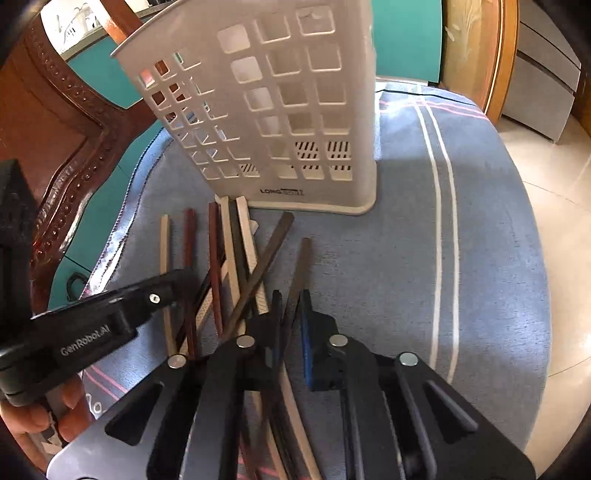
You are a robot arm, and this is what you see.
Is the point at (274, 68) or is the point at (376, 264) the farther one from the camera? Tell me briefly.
The point at (376, 264) is the more distant one.
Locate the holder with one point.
(281, 111)
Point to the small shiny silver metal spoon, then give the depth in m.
I don't see any small shiny silver metal spoon in this image.
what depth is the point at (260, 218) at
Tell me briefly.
Estimated at 0.172 m.
